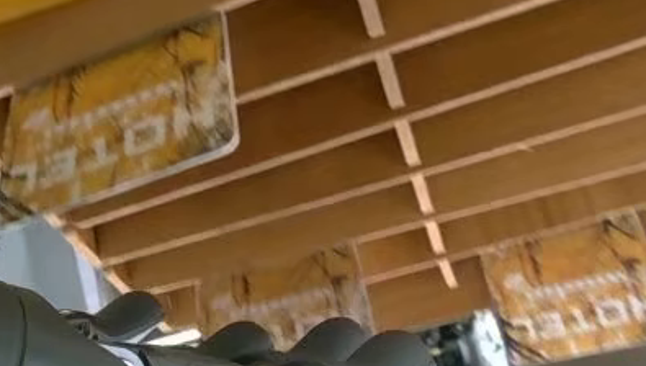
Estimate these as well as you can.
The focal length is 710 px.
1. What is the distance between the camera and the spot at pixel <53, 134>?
I'd say 14.7 centimeters.
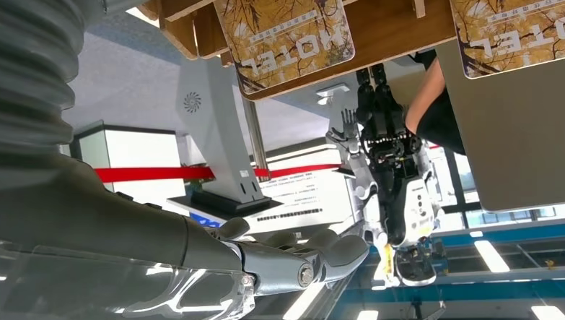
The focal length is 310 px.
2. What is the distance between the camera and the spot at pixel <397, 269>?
I'd say 191.5 centimeters.
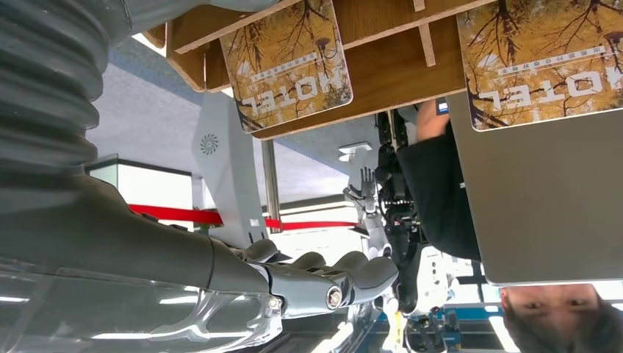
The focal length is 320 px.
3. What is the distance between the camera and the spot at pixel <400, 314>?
I'd say 181.5 centimeters.
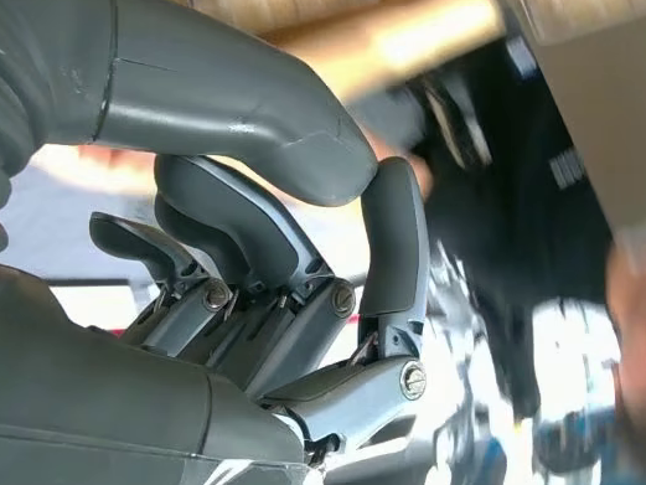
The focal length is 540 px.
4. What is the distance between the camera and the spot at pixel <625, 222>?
I'd say 23.2 centimeters.
